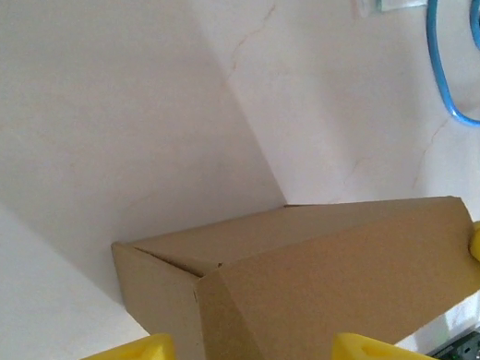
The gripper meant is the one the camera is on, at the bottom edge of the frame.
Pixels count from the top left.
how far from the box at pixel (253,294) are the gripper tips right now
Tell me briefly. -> Around 2.8 cm, I'd say.
